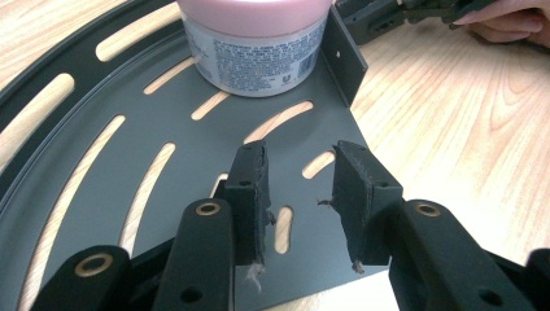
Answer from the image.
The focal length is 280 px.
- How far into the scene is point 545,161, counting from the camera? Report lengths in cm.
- Maybe 18.2 centimetres.
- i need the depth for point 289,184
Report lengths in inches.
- The camera is 6.4 inches from point 289,184.
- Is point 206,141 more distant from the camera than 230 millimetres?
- nope
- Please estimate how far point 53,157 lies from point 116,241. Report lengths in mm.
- Around 66 millimetres, point to point.
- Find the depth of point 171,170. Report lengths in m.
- That's 0.163 metres.
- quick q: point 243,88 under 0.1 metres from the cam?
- nope
